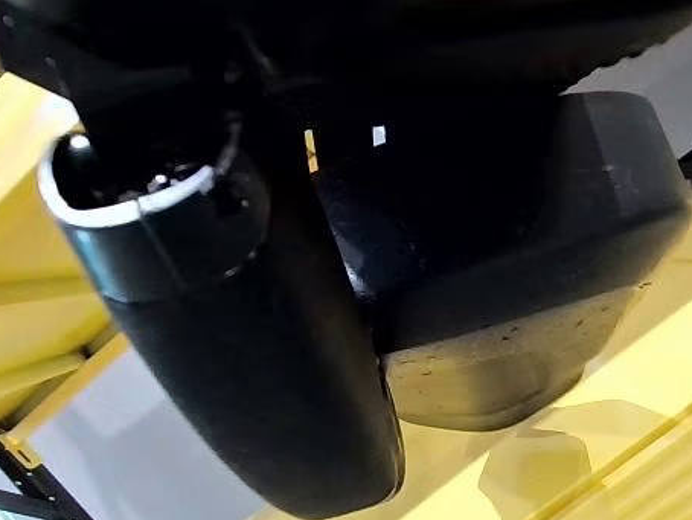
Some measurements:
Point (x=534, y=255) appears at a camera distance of 0.068 metres.
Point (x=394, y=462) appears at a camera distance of 0.081 metres.
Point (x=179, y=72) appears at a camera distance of 0.053 metres.
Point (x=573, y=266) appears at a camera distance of 0.068 metres.
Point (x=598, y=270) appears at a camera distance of 0.069 metres.
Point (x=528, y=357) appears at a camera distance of 0.084 metres.
